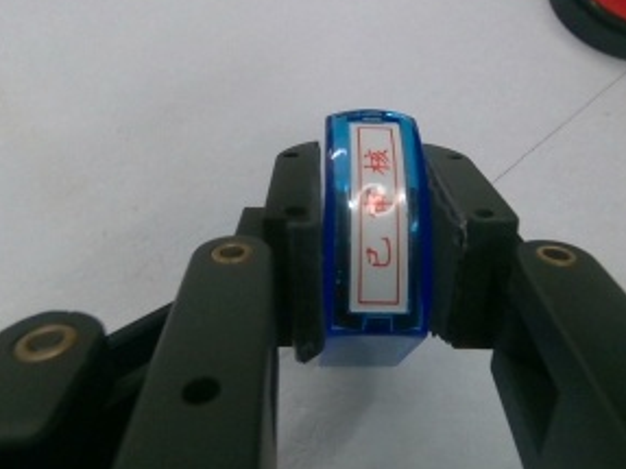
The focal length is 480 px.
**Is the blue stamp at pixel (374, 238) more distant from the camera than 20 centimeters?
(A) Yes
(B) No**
B

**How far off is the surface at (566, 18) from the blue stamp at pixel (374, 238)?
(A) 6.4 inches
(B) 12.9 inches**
A

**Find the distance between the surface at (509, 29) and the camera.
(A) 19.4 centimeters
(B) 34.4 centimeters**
A

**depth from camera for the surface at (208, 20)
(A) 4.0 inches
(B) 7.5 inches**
B

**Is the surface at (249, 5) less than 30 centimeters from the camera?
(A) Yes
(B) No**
A

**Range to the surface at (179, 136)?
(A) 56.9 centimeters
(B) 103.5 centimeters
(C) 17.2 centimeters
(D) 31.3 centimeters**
C

